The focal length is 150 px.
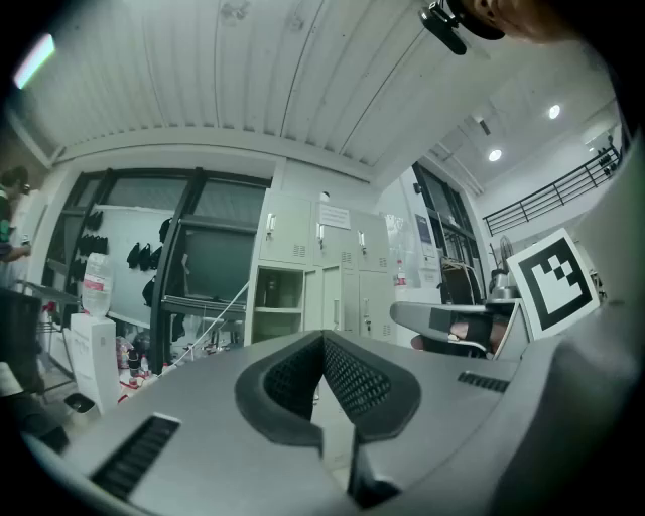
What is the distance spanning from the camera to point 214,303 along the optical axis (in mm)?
1257

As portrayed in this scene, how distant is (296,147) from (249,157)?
0.584 meters

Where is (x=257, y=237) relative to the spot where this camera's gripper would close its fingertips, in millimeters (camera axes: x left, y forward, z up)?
(369, 701, 163)

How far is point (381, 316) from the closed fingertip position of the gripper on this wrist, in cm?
98.3

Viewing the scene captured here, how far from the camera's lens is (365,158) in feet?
6.286

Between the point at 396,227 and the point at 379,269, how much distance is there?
1141 mm

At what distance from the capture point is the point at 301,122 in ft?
4.654

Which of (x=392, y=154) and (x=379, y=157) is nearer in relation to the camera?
(x=392, y=154)

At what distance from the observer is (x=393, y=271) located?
1.133m

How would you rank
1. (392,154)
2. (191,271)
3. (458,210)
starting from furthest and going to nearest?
(458,210)
(392,154)
(191,271)

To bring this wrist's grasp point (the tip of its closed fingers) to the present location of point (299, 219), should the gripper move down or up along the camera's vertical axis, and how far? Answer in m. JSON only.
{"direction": "up", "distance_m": 0.291}

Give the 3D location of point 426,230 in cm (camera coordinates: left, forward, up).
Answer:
(-175.8, 225.3, 44.8)

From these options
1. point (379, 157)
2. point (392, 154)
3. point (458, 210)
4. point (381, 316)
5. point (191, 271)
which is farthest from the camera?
point (458, 210)

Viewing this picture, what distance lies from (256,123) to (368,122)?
1.307 m

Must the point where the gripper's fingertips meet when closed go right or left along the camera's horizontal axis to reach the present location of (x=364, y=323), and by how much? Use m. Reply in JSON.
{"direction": "right", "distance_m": 0.254}

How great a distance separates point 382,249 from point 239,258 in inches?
56.45

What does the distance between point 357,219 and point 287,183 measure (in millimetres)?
941

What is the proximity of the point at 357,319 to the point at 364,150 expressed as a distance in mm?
2088

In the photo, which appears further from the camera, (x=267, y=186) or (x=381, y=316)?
(x=267, y=186)

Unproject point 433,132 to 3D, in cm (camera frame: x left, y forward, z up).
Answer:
(-124.1, 118.1, 138.5)

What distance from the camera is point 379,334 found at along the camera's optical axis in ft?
2.955

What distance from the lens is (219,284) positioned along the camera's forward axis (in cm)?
146.3

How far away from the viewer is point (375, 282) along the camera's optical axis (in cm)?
100.6

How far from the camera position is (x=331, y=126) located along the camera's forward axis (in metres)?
1.481

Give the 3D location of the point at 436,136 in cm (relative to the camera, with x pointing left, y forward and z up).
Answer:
(-129.9, 121.0, 136.6)

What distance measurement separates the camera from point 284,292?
1.188m

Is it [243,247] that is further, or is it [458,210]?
[458,210]
